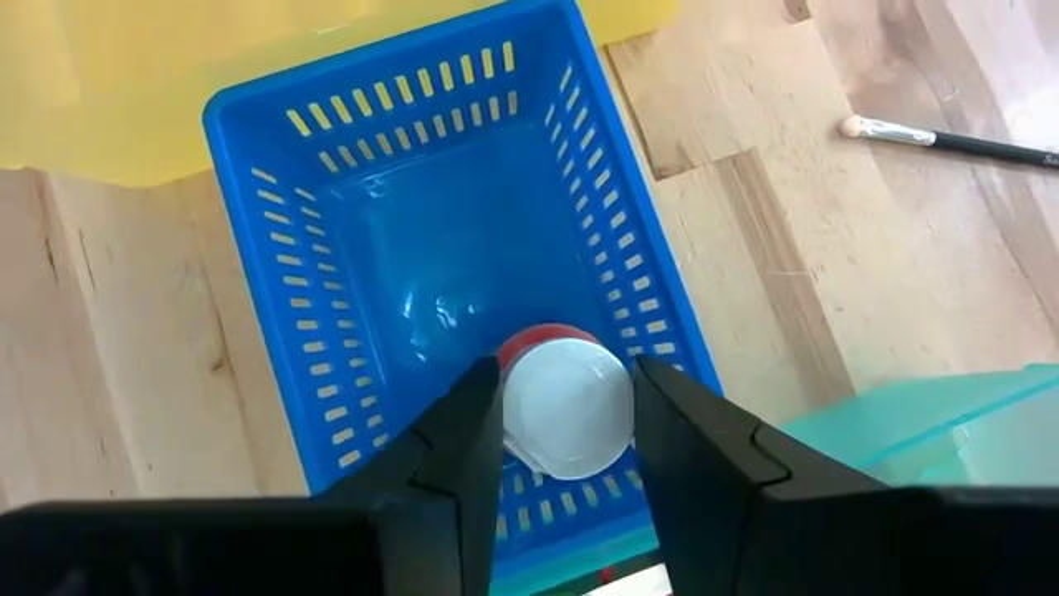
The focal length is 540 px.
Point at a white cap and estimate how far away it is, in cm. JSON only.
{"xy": [568, 386], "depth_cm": 10.1}
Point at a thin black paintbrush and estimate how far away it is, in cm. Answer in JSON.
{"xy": [857, 126], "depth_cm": 21.5}
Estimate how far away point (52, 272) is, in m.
0.202
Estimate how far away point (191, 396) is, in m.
0.199
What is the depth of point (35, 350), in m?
0.199
